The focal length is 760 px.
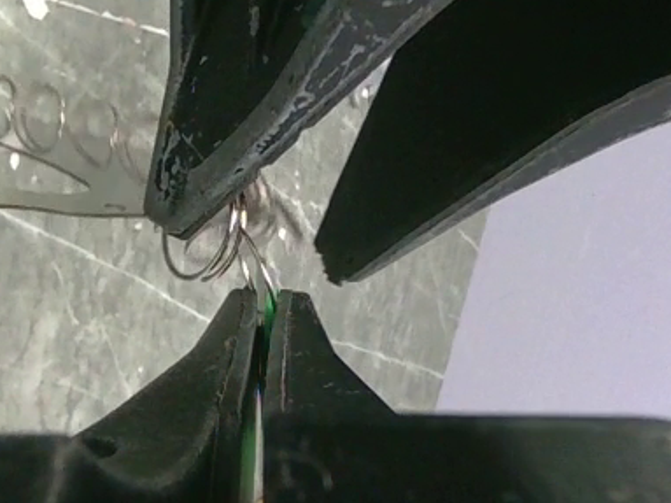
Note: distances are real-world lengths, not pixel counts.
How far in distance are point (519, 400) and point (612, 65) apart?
2.423ft

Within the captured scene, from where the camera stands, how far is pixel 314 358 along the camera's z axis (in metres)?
0.104

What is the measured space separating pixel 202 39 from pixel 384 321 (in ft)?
2.010

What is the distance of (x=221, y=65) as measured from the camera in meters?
0.125

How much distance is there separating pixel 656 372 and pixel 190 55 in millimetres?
718

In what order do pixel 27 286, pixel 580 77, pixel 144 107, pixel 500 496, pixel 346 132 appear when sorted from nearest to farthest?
pixel 500 496 < pixel 580 77 < pixel 27 286 < pixel 144 107 < pixel 346 132

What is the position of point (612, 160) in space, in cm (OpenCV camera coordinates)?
(27.9, -9.3, 77.7)

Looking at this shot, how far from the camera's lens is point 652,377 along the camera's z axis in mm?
753

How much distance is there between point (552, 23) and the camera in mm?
140

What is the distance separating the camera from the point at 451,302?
83.5 centimetres

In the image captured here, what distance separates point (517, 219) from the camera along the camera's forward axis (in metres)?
0.834

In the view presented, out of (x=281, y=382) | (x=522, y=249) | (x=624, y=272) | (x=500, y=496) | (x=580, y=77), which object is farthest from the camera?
(x=522, y=249)

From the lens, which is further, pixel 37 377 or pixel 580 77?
pixel 37 377

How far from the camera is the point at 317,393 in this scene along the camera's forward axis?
9.1 centimetres

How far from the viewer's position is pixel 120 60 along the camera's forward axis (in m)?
0.412

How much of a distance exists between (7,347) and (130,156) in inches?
4.97

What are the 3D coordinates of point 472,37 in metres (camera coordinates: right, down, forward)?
(0.027, -0.043, 0.151)

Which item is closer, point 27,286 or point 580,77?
point 580,77

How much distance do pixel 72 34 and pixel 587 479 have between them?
40.1 cm

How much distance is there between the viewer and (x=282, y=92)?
0.114 meters

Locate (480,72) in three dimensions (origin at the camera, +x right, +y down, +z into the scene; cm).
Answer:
(2.8, -3.5, 14.8)

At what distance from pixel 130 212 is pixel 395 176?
1.052ft
